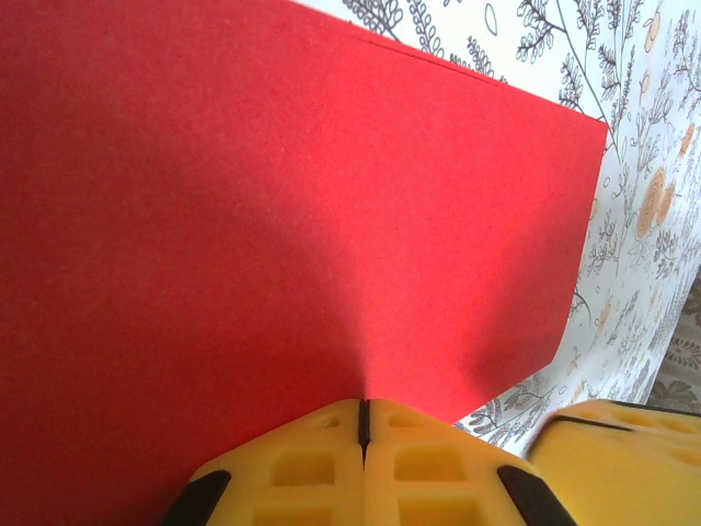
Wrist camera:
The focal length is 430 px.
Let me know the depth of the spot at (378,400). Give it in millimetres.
88 millimetres
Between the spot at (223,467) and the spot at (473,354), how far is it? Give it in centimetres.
8.2 centimetres
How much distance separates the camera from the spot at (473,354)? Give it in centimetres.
12.6 centimetres
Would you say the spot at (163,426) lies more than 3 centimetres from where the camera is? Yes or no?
yes
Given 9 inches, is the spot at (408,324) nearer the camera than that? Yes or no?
yes
